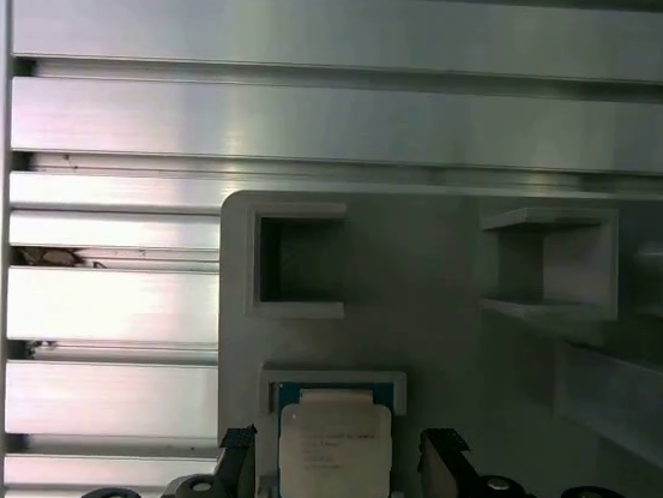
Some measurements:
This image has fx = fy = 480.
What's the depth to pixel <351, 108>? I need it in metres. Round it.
0.20

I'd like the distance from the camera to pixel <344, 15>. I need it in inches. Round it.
8

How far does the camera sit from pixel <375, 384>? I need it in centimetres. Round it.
18

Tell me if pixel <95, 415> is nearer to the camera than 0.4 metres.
Yep.

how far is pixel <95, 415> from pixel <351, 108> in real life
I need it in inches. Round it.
7

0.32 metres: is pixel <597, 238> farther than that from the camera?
Nope.

